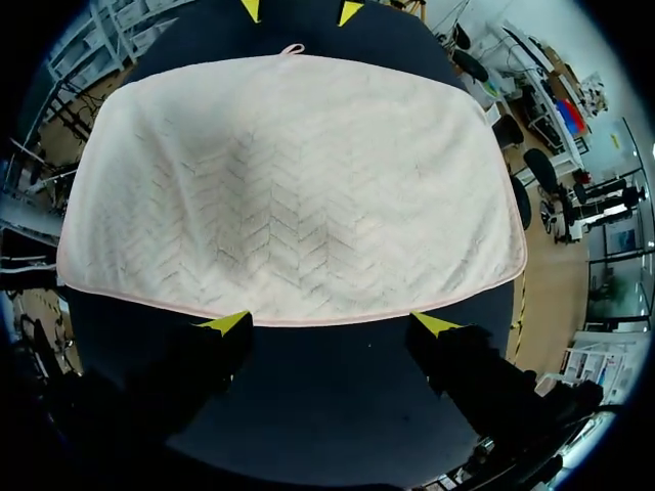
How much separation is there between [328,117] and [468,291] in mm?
252

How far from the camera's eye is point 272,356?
176 millimetres

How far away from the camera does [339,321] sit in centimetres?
18.3

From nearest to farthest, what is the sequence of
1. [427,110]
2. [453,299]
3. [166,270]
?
[166,270] < [453,299] < [427,110]

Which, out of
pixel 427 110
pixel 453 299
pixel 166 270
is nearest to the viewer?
pixel 166 270

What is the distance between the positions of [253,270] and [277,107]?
183mm

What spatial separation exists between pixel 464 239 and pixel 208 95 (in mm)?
371

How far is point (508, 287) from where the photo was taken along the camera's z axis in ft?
0.771

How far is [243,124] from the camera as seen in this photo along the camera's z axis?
7.95 inches

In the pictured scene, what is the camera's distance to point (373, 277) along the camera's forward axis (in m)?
0.193

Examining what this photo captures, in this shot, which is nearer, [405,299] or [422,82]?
[405,299]

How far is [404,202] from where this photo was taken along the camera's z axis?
209 millimetres

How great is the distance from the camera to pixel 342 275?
0.190 metres

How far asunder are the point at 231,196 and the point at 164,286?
4.55 inches

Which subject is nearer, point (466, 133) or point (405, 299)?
point (405, 299)

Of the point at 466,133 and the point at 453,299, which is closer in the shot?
the point at 453,299

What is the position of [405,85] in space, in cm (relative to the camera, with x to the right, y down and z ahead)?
(10.6, -22.9, 23.8)

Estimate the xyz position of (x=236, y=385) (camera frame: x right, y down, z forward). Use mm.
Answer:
(-95, 141, 165)

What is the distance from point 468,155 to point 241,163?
0.938 feet

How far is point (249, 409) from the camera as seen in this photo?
0.530ft

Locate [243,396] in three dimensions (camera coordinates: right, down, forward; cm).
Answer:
(-9.0, 15.5, 16.3)

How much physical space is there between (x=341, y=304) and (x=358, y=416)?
0.453 feet

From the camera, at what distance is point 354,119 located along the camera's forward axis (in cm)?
21.3
